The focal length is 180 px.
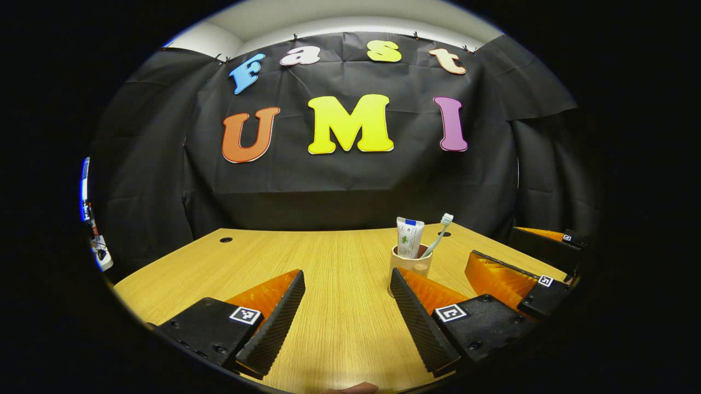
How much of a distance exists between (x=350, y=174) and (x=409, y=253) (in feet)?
1.425

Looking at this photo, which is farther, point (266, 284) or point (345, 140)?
point (345, 140)

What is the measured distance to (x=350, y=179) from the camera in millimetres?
639

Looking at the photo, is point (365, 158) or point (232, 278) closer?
point (232, 278)

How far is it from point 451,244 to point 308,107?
0.760 m

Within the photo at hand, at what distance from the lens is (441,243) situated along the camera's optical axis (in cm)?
46.3

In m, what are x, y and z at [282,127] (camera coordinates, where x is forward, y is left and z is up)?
(0.608, 0.264, 0.342)

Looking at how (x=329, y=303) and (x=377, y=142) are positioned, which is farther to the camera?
(x=377, y=142)

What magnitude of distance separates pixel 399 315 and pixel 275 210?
0.598 metres

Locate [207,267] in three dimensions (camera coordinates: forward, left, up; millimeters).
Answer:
(297, 346, -180)

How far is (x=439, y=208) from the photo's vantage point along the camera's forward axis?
0.669 metres

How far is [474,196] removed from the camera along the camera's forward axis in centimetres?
64.7

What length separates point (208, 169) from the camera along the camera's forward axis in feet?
1.953

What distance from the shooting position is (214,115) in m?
0.555

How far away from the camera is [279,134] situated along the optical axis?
24.07 inches

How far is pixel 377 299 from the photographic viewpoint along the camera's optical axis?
0.853 ft

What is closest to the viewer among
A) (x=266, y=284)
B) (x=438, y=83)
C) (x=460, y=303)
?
(x=460, y=303)

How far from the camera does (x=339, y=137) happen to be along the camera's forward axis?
619 mm

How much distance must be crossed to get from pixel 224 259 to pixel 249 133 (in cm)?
57.2

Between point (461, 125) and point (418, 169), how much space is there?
340 mm

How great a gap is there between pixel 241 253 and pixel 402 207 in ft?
1.937

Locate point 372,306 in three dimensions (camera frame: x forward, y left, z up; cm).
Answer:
(24.2, -4.0, -19.7)

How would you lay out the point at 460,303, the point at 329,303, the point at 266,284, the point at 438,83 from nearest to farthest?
the point at 460,303 → the point at 266,284 → the point at 329,303 → the point at 438,83
